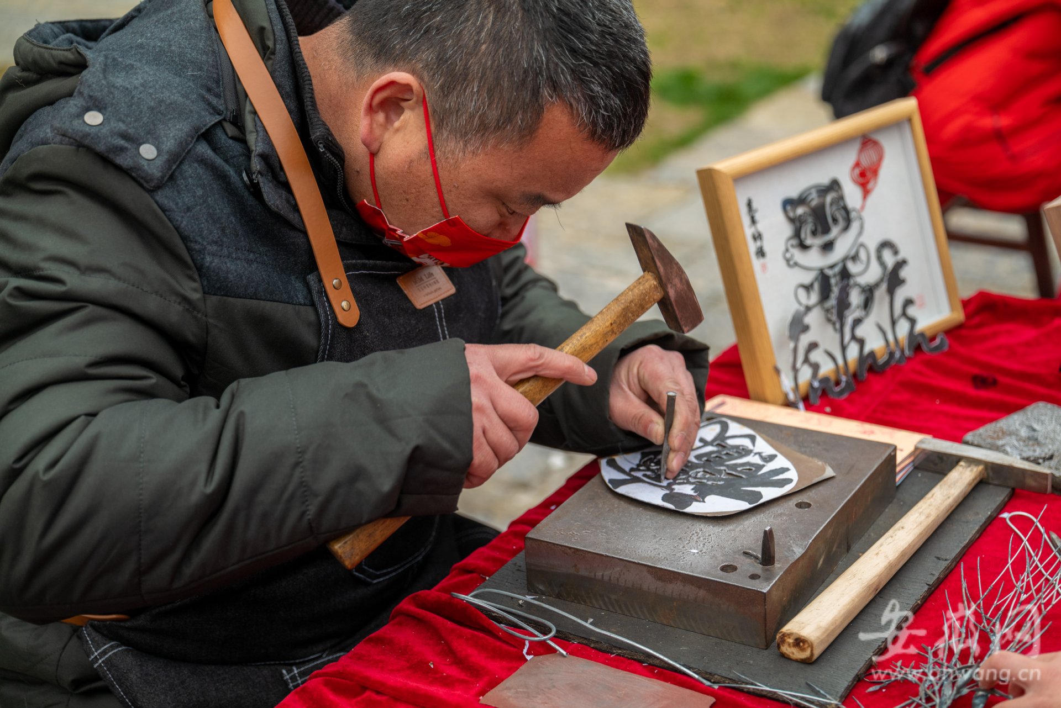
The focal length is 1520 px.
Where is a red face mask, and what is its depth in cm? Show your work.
Position in the image: (437, 236)
Edge pixels: (369, 178), (484, 259)
Size in pixels = √((484 − 369)² + (259 − 178)²) = 141 px
Real size ≈ 9.7 cm
Distance from the camera = focal length × real size / size in pixels = 1520 × 9.7 / 141 = 104.6 cm
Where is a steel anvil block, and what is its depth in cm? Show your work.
Position in the image: (714, 549)
Edge pixels: (530, 587), (892, 498)
Size in pixels = √((892 − 530)² + (587 − 498)²) = 373 px
Real size ≈ 23.8 cm
Distance from the camera = focal length × real size / size in pixels = 1520 × 23.8 / 373 = 97.0 cm
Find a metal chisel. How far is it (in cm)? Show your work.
Position in the image: (666, 432)
Edge pixels: (661, 481), (672, 391)
Size in pixels = √((672 − 661)² + (481 − 391)²) = 91 px
Real size ≈ 6.4 cm
Distance from the camera = focal length × real size / size in pixels = 1520 × 6.4 / 91 = 106.9 cm
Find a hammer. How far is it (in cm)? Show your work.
Position in the image: (576, 344)
Edge pixels: (341, 561), (678, 265)
Size in pixels = √((678 − 341)² + (561 − 265)²) = 449 px
Real size ≈ 31.6 cm
Distance from the camera = focal length × real size / size in pixels = 1520 × 31.6 / 449 = 107.0 cm
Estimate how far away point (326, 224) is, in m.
1.025
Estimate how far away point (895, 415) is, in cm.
123.3
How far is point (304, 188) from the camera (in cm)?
101.8
